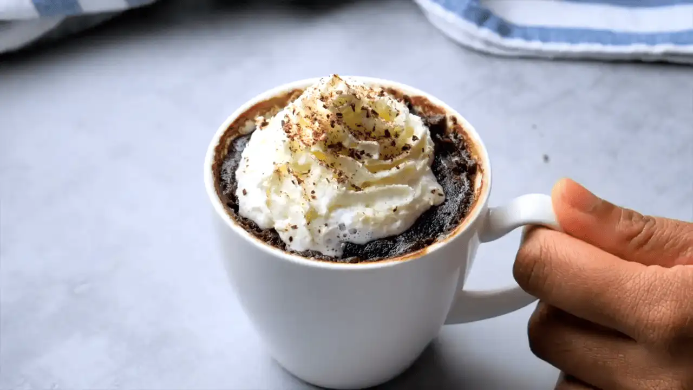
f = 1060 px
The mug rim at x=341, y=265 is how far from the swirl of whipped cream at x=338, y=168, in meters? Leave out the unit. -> 0.033
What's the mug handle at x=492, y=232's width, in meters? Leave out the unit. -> 0.024
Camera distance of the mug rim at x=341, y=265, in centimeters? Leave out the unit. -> 28.9
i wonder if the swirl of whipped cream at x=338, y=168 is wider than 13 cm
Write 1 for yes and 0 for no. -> 0
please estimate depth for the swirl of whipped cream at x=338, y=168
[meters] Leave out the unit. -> 0.308
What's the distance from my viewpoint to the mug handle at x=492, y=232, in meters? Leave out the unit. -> 0.314
